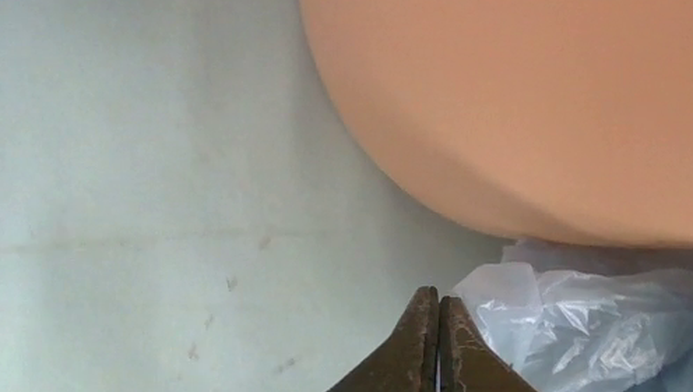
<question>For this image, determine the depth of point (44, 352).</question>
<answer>About 8.0 inches</answer>
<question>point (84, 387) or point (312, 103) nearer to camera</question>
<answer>Point (84, 387)</answer>
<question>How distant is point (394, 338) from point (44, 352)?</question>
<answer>About 5.5 inches</answer>
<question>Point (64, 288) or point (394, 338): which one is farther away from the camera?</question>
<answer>Point (64, 288)</answer>
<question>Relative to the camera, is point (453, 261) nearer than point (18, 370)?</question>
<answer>Nope</answer>
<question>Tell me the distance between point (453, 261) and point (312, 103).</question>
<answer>About 3.6 inches</answer>
